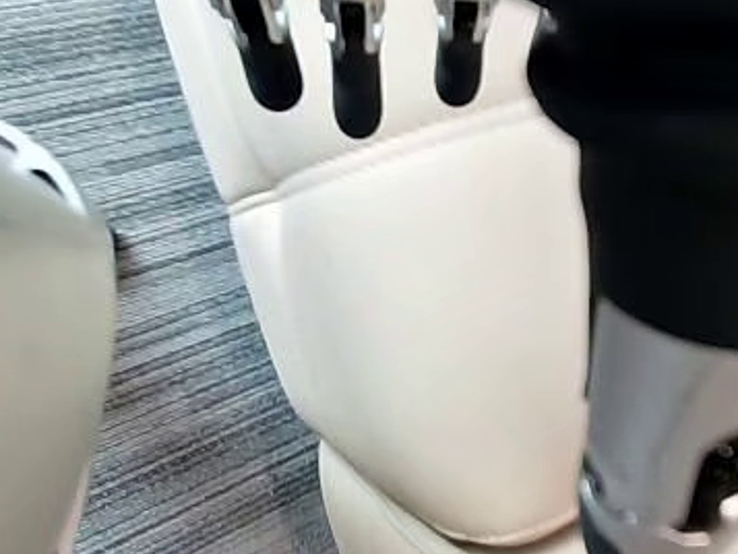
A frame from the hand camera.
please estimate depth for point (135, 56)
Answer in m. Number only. 0.584
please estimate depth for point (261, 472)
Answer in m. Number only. 0.642
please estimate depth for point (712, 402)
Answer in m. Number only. 0.064
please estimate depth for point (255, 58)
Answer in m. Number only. 0.155
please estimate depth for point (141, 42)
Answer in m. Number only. 0.586
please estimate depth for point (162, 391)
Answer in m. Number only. 0.608
